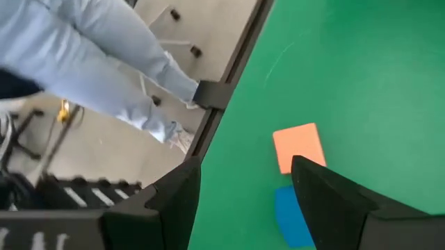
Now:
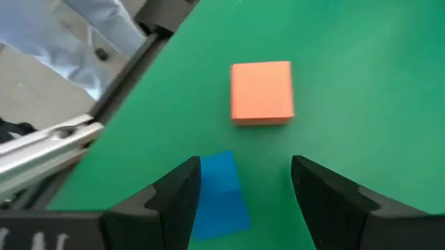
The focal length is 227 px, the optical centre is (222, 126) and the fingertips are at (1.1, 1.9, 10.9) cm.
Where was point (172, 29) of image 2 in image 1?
[222, 107]
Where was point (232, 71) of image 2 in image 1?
[274, 136]
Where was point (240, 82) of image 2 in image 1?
[281, 144]
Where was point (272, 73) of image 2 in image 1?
[303, 133]
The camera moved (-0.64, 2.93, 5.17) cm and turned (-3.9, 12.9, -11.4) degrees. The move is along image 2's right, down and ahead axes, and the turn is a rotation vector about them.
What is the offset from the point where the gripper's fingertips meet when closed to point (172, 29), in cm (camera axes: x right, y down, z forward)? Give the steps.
In image 1: (222, 107)
Lens distortion: small
With the camera's turn undone = (222, 107) rotated by (3.9, -12.9, 11.4) degrees = (176, 86)
Shift in y = 86 − 29 = 57 px
Pixels from centre = 86 − 126 = -40 px
Depth = (focal length × move down − pixels from centre × move ahead) ÷ shift = (227 × 2.93 − (-40) × 5.17) ÷ 57 = (665.11 − (-206.8)) ÷ 57 = 871.91 ÷ 57 = 15.3 cm
Right of the camera = (x − centre x) × depth ÷ focal length = (172 − 222) × 15.3 ÷ 227 = -3.4 cm
Down from the camera = (y − centre y) × depth ÷ focal length = (29 − 126) × 15.3 ÷ 227 = -6.5 cm
Offset = (right, down, depth) − fingertips = (-3.4, -6.5, 15.3) − (1.1, 1.9, 10.9) = (-4.5, -8.4, 4.4) cm
If I closed now, would that point be between the fingertips? no
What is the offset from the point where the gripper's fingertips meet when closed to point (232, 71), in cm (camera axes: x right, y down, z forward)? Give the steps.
In image 1: (274, 136)
Lens distortion: small
With the camera's turn undone = (274, 136) rotated by (3.9, -12.9, 11.4) degrees = (221, 125)
Shift in y = 125 − 71 = 54 px
Pixels from centre = 125 − 126 = -1 px
Depth = (focal length × move down − pixels from centre × move ahead) ÷ shift = (227 × 2.93 − (-1) × 5.17) ÷ 54 = (665.11 − (-5.17)) ÷ 54 = 670.28 ÷ 54 = 12.4 cm
Right of the camera = (x − centre x) × depth ÷ focal length = (232 − 222) × 12.4 ÷ 227 = 0.5 cm
Down from the camera = (y − centre y) × depth ÷ focal length = (71 − 126) × 12.4 ÷ 227 = -3.0 cm
Offset = (right, down, depth) − fingertips = (0.5, -3.0, 12.4) − (1.1, 1.9, 10.9) = (-0.6, -4.9, 1.5) cm
If I closed now, would that point be between the fingertips? no
